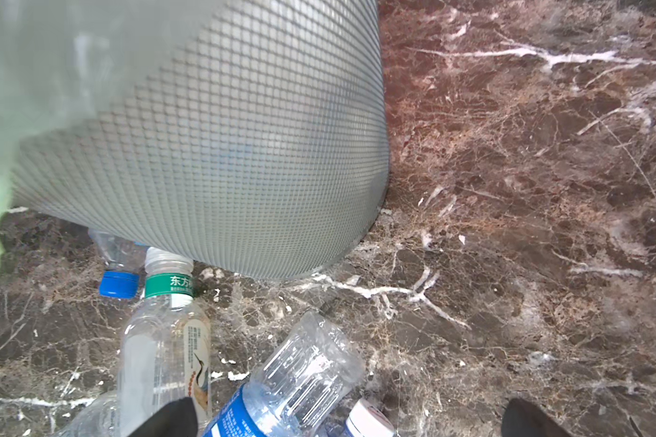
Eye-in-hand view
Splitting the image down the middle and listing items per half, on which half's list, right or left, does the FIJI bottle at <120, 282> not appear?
Right.
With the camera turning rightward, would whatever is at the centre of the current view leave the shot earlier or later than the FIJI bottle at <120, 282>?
Later.
